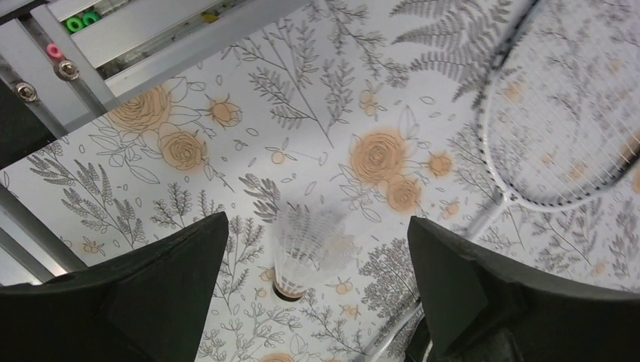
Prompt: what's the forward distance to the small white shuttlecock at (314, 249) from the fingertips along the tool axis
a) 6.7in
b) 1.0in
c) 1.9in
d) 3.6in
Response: c) 1.9in

